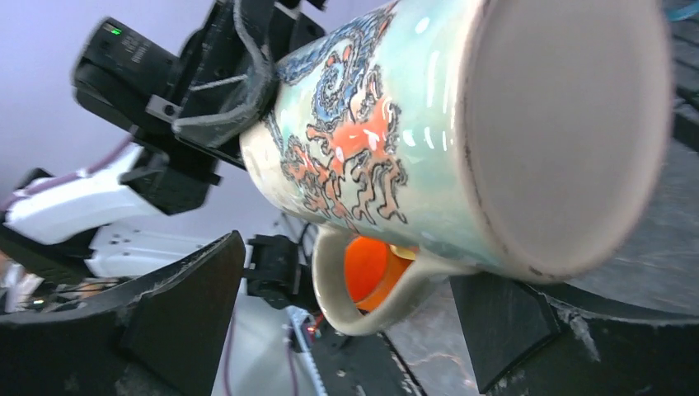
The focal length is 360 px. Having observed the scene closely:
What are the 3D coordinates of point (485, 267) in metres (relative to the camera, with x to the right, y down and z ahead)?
(0.030, 0.015, 0.077)

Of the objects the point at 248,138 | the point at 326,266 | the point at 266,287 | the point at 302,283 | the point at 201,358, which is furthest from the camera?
the point at 302,283

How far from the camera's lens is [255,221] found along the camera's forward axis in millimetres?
817

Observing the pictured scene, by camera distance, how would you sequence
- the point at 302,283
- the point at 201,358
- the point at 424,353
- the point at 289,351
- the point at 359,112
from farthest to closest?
the point at 289,351, the point at 302,283, the point at 424,353, the point at 201,358, the point at 359,112

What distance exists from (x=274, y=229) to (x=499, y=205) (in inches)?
30.83

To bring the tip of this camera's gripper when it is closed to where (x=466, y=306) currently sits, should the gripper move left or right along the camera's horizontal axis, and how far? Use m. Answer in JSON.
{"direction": "right", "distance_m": 0.043}

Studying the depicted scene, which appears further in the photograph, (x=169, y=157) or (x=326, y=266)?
(x=169, y=157)

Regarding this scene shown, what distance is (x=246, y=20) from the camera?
17.9 centimetres

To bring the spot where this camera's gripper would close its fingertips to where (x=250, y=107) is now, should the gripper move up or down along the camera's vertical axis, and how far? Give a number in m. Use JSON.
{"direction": "up", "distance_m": 0.051}

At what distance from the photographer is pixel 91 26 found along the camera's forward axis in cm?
56.8

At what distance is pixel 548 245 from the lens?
71 millimetres

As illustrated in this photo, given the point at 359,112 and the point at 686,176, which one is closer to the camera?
the point at 359,112

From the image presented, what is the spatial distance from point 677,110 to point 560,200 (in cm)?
36.4

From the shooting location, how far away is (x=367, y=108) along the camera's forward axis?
79 mm

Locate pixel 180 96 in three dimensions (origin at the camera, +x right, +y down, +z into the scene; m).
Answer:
(-0.096, -0.058, 0.202)

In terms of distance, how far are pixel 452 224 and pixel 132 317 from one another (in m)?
0.07

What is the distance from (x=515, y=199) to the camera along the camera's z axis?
66 millimetres

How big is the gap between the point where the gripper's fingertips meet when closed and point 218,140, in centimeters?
8.2

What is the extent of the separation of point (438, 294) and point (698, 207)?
246 millimetres

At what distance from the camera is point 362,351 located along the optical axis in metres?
0.46

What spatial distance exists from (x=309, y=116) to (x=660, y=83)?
0.268 feet

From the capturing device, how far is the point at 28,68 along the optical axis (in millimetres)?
556

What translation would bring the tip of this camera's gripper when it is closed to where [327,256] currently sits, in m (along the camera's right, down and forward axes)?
(-0.009, 0.012, 0.031)

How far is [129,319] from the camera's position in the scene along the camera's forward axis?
0.07 m

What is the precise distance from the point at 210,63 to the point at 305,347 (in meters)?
0.47

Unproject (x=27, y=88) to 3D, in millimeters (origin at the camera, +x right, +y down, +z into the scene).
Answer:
(-511, -177, 565)
